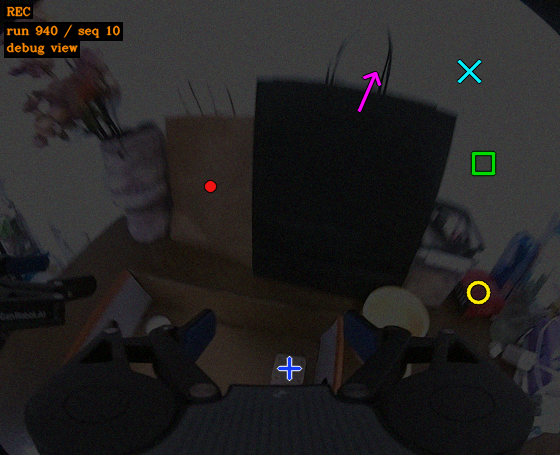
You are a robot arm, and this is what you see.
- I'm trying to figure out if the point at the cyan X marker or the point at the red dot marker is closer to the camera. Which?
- The point at the cyan X marker.
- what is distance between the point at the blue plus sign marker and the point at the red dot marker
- 31.8 cm.
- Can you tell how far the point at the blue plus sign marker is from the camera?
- 29.9 cm.
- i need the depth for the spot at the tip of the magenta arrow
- 29.9 cm.
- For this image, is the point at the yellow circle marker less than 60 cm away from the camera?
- Yes.
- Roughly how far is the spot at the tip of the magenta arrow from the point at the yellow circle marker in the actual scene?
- 41.9 cm.
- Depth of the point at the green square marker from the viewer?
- 31.9 cm.
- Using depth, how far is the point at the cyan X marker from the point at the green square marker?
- 15.6 cm.
